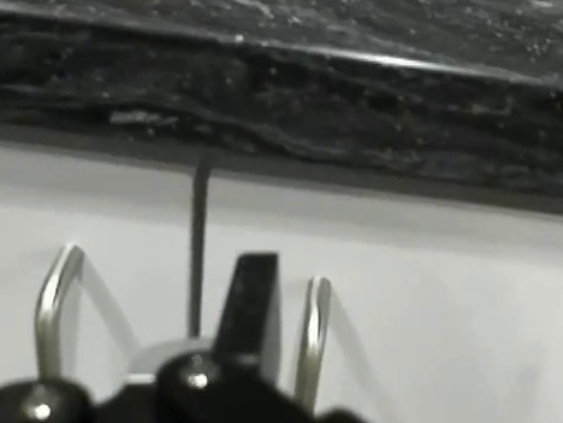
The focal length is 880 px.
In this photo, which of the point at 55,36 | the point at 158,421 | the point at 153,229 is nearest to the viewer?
the point at 158,421

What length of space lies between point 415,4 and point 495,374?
0.434 feet

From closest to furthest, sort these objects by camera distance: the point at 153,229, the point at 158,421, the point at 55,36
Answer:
1. the point at 158,421
2. the point at 55,36
3. the point at 153,229

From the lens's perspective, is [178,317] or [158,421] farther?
[178,317]

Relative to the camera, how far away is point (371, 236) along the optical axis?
28.8 centimetres

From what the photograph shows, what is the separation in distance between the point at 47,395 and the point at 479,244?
19.8 cm

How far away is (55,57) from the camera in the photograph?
10.11 inches

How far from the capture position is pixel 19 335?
32.7 cm

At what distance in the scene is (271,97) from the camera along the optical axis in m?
0.257

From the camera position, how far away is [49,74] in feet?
0.853

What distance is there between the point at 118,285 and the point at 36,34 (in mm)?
96

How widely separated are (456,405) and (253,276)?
19.6 centimetres

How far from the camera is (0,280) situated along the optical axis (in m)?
0.316

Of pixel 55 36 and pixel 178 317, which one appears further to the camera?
pixel 178 317

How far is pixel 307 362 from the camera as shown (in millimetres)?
287

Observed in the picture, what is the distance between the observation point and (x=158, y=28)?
250 millimetres

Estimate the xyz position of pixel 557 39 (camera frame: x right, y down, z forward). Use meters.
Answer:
(0.087, -0.054, 0.269)

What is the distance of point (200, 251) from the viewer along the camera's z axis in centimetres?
30.4

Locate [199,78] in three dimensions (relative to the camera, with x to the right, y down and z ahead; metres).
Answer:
(-0.023, -0.038, 0.256)

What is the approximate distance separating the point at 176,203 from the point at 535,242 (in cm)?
11.8

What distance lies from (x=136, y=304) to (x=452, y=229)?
0.373ft

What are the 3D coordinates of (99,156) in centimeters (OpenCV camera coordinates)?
(-5.8, -1.8, 28.9)
